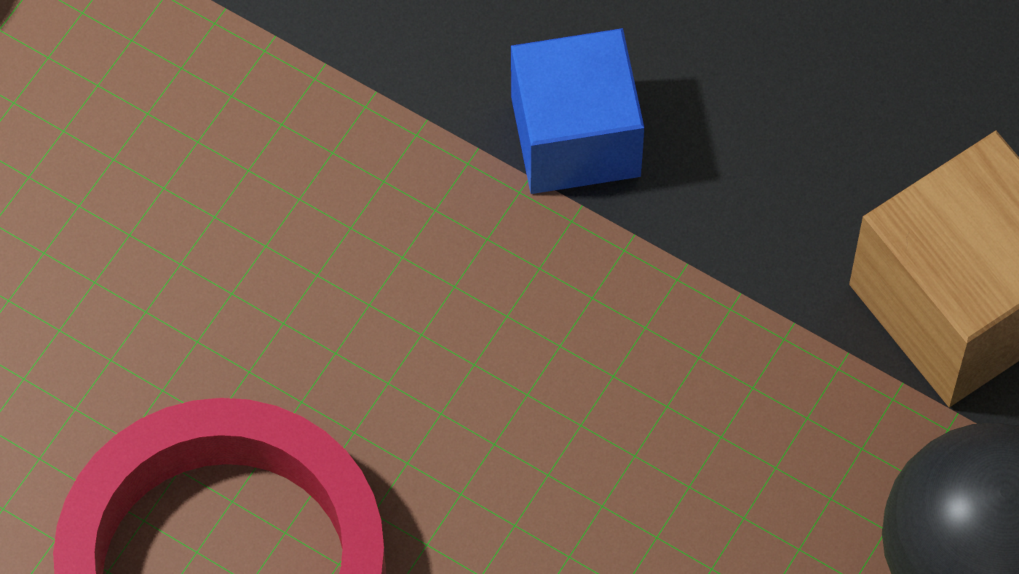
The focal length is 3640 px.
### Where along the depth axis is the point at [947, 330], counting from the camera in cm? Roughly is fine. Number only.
112

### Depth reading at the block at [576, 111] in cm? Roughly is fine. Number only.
116

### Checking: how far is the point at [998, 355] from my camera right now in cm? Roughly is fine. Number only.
115

